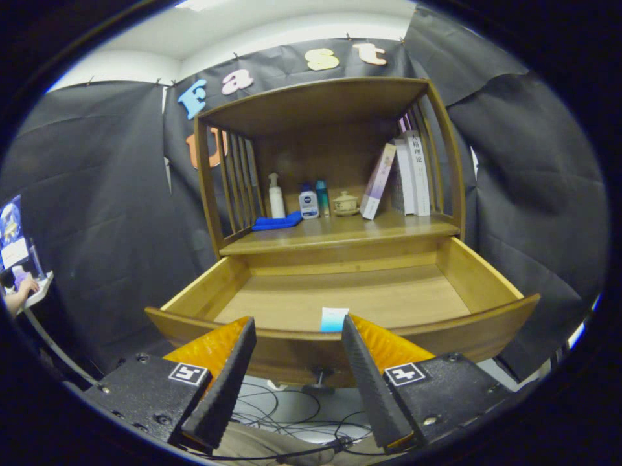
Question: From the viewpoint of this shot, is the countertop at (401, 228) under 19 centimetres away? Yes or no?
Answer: no

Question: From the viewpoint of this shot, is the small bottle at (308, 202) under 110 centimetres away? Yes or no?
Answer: yes

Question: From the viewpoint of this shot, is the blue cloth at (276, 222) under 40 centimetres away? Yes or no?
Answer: no

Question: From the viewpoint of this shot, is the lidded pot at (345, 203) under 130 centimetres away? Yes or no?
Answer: yes

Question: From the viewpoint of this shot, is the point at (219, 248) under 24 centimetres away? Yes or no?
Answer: no

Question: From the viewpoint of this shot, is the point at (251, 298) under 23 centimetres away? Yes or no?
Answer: no

